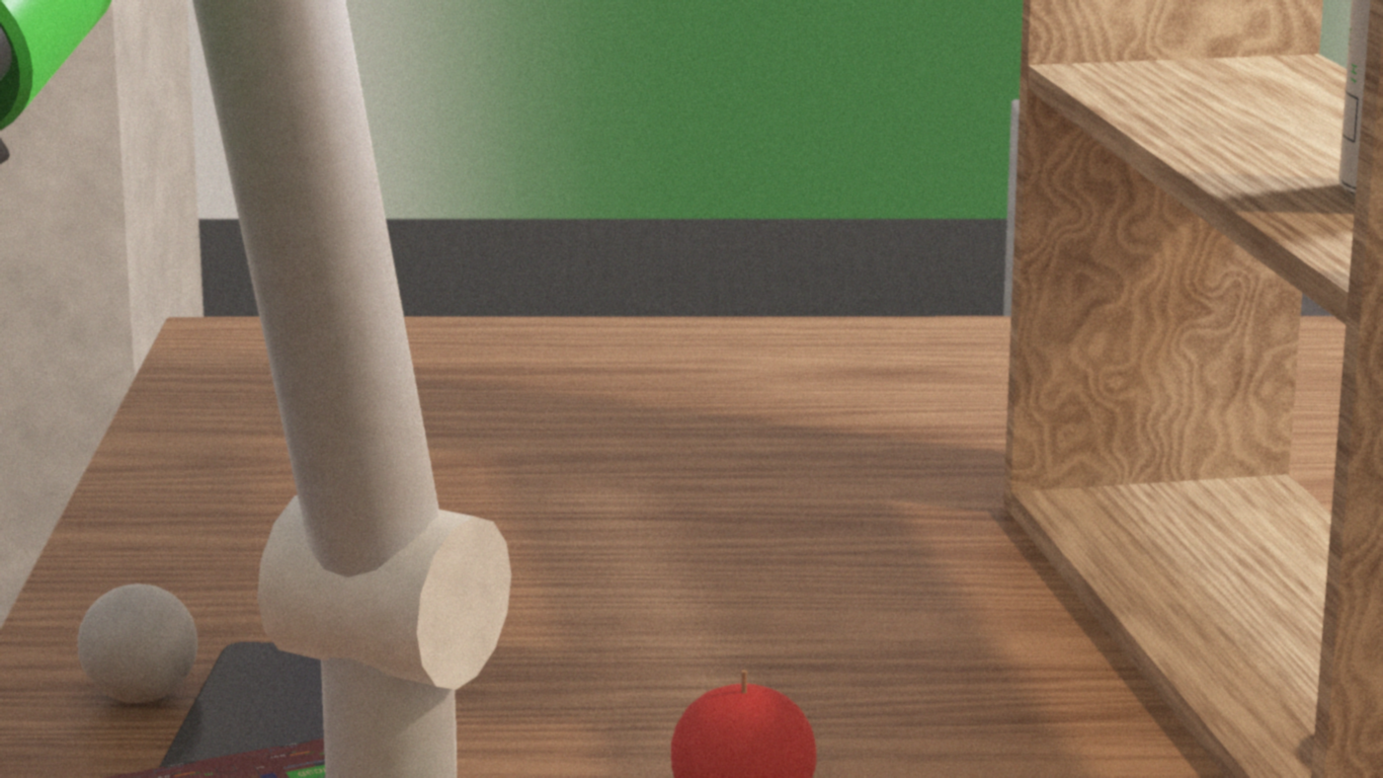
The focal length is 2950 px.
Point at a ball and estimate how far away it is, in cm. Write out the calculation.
Position in the image: (137, 643)
Endpoints: (78, 643), (197, 643)
Span in the image = 197 - 78 = 119 px
Actual span ≈ 5.5 cm
Depth = focal length * actual span / span in the image = 2950 * 5.5 / 119 = 136.3 cm
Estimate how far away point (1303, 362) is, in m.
1.928
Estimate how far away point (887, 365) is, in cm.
191.9
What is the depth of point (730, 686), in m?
1.296
